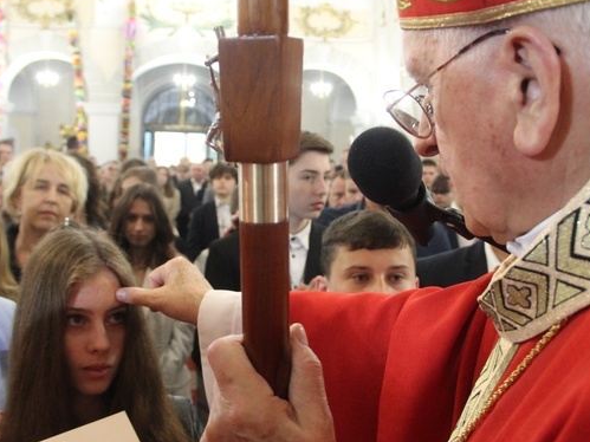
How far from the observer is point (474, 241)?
3.40 metres

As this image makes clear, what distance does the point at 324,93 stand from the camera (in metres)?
17.3

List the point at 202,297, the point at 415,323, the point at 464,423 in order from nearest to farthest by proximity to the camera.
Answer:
the point at 464,423, the point at 415,323, the point at 202,297

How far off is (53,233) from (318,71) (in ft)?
53.9

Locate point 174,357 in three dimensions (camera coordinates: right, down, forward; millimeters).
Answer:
(-454, 514, 2874)

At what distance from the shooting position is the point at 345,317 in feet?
5.04

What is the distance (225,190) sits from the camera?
6903mm

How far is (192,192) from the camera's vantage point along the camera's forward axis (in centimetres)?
986

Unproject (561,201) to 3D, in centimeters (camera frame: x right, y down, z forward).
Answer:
(33, -2, 94)

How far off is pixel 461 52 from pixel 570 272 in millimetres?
317

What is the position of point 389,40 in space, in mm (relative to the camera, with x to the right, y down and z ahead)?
(1890, -3599, 15477)

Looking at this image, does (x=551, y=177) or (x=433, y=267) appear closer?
(x=551, y=177)

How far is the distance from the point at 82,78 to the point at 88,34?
3.06 ft

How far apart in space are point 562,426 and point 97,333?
53.0 inches

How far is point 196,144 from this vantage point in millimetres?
20955

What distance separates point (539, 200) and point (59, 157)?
10.1ft

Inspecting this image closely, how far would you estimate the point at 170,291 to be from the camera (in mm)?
1698

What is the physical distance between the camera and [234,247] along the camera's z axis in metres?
3.51

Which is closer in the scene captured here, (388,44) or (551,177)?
(551,177)

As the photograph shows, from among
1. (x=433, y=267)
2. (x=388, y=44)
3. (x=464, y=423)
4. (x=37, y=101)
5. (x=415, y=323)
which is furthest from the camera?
(x=37, y=101)

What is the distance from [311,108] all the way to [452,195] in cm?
1398

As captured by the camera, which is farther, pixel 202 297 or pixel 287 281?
pixel 202 297

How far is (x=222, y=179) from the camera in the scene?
6.91 m
